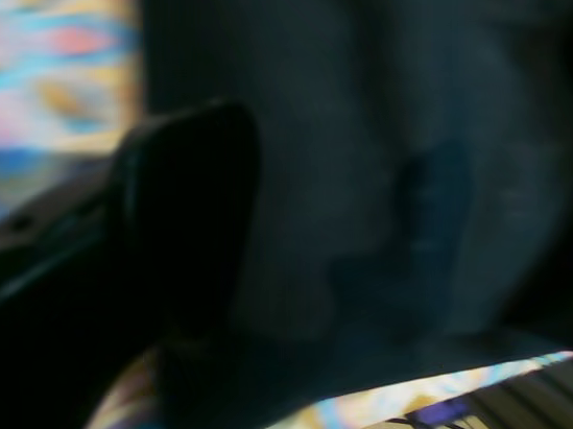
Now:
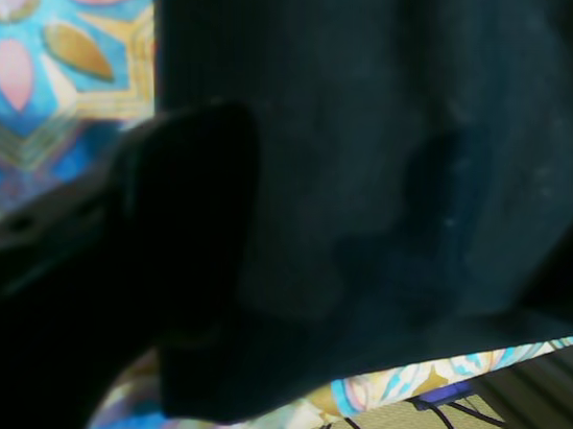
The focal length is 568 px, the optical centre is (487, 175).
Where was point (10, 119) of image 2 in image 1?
[4, 162]
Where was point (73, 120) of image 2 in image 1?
[63, 160]
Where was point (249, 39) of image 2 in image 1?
[211, 79]
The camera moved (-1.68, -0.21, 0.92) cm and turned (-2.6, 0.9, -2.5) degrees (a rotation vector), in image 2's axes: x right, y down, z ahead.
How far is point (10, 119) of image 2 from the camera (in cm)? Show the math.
Same point in image 1: (4, 162)
Lens distortion: too large to triangulate
Depth by eye ≈ 15.1 cm
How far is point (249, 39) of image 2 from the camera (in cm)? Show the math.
Same point in image 1: (211, 79)
Lens distortion: small
Corrected for the turn = (211, 79) rotated by (2.6, -0.9, 2.5) degrees = (202, 39)
Shift in x = 202 - 249 = -47 px
Pixels from centre = 202 - 487 = -285 px
Depth = (focal length · move right - pixels from centre · move ahead) / shift = (568 · (-1.68) - (-285) · 0.92) / (-47) = (-954.24 - (-262.2)) / (-47) = -692.04 / (-47) = 14.7 cm
